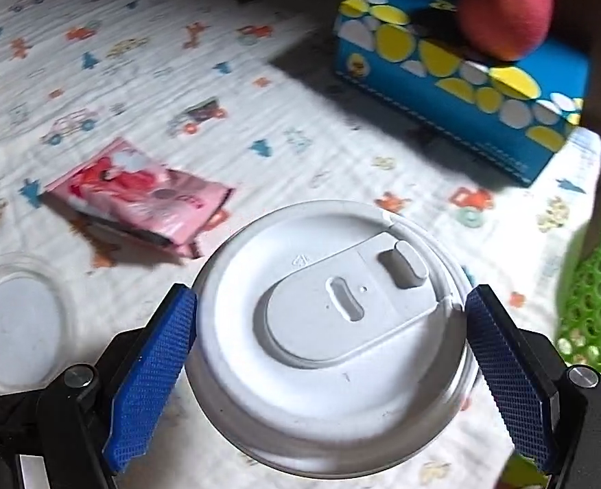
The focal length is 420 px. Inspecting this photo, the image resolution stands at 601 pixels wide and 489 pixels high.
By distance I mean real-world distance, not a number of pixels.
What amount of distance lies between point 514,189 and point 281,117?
213mm

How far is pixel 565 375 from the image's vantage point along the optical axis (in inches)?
2.90

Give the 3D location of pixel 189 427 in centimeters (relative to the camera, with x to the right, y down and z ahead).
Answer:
(-6.2, 10.4, 21.6)

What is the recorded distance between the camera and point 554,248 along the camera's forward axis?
0.297m

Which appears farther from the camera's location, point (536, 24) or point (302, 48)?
point (302, 48)

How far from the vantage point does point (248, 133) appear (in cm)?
33.4

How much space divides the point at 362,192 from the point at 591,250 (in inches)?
8.42

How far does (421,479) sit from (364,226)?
0.549ft

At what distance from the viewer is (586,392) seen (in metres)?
0.067

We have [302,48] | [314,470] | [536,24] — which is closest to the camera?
[314,470]

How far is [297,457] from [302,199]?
22.2 centimetres

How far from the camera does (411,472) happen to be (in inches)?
8.33

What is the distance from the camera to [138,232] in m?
0.244

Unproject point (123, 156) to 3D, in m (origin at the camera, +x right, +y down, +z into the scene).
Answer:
(-0.135, -0.062, 0.295)

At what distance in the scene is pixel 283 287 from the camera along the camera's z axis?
0.121m

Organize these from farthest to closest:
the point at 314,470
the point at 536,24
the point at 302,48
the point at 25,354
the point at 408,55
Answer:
the point at 302,48, the point at 408,55, the point at 536,24, the point at 25,354, the point at 314,470

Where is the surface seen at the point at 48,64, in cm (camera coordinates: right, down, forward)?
(-26.4, -17.0, 34.9)

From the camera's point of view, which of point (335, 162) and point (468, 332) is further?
point (335, 162)

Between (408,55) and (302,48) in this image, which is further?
(302,48)

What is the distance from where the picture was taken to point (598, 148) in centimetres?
36.3

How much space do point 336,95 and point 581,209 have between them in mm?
252

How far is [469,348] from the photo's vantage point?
115mm

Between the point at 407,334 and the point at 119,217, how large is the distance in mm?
195
